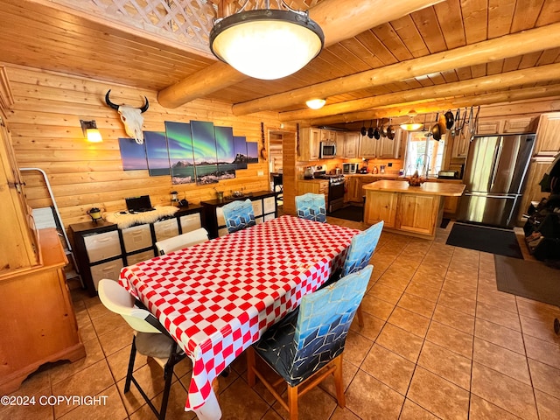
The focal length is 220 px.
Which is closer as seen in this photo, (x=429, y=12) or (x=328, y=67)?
(x=429, y=12)

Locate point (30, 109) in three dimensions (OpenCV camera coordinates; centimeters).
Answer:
(-259, -104, 231)

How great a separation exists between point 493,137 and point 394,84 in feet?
9.35

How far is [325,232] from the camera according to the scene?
7.38 feet

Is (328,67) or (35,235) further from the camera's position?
(328,67)

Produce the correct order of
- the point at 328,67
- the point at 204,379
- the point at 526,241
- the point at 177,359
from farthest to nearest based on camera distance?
the point at 526,241, the point at 328,67, the point at 177,359, the point at 204,379

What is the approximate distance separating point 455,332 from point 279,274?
1.77 m

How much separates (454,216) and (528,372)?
14.4 ft

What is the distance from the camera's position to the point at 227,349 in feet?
3.49

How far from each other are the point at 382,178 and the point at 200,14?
5.82 m

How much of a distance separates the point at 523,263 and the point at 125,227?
531 cm

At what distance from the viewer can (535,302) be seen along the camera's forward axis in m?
2.36

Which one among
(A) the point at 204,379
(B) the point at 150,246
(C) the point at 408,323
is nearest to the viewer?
(A) the point at 204,379

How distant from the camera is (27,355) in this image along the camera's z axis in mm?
1598

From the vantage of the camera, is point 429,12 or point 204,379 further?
point 429,12

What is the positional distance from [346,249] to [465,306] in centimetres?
157

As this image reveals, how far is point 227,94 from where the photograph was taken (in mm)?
3461

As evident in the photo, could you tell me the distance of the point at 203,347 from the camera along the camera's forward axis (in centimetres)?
96

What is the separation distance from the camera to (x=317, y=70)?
102 inches

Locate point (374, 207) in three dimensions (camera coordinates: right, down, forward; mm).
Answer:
(1879, -44, 4461)

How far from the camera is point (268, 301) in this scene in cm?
123

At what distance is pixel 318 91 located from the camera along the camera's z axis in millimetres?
2998

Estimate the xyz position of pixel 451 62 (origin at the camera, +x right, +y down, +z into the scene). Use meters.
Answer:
(1.63, -1.40, 2.12)
